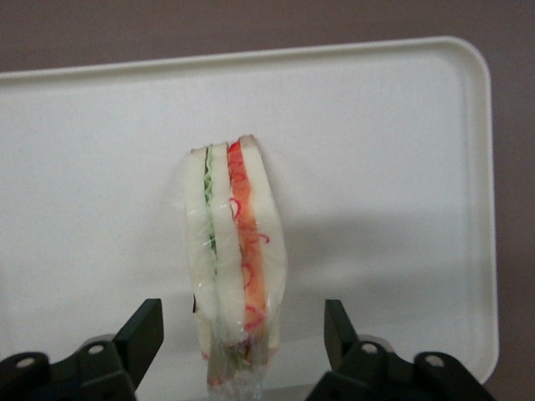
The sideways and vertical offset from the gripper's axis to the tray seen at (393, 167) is 103 millimetres right and 66 millimetres up.
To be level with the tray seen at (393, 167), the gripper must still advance 86 millimetres.
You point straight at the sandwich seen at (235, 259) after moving 5 millimetres left and 26 millimetres up.
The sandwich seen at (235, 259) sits 158 millimetres from the camera.
